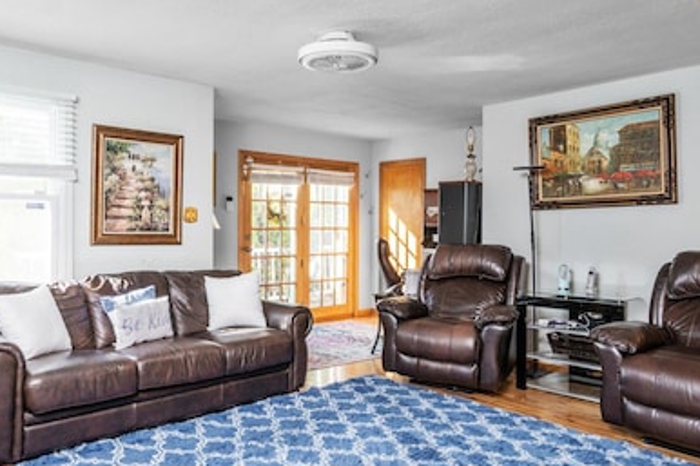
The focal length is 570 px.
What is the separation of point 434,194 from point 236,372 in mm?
4137

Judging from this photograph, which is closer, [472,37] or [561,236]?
[472,37]

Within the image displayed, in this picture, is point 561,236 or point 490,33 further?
point 561,236

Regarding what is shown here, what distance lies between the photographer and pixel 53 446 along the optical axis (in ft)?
9.43

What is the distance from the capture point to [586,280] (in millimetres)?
4817

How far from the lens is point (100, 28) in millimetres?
3323

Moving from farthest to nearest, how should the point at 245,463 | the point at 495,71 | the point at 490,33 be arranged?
the point at 495,71, the point at 490,33, the point at 245,463

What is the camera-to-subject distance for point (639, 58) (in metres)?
4.11

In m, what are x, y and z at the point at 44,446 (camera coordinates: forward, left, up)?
(2.85, 1.58, -1.10)

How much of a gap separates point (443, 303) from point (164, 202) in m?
2.45

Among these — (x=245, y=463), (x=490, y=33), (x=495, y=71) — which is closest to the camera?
(x=245, y=463)

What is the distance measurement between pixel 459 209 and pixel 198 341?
121 inches

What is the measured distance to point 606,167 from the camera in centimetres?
471

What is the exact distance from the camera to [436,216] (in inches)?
280

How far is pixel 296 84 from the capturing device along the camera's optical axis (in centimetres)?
474

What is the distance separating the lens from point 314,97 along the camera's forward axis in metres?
5.22

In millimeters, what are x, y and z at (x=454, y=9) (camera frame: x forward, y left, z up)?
(3154, -562, 1223)

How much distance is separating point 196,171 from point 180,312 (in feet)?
4.22

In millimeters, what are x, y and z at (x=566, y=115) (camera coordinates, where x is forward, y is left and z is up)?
(4924, -1806, 993)

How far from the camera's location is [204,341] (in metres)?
3.60

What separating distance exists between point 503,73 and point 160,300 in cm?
304

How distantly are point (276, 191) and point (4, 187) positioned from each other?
11.4ft
